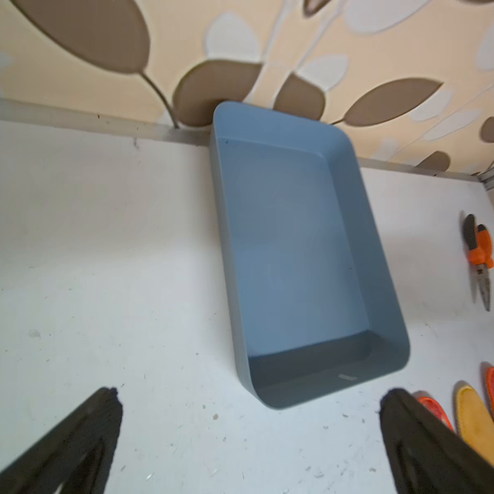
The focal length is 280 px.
[INFO] lateral move to align with the blue-grey storage box at (318,323): Right: 7.0 cm
[INFO] the blue-grey storage box at (318,323) approach depth from the fingertips: 16.3 cm
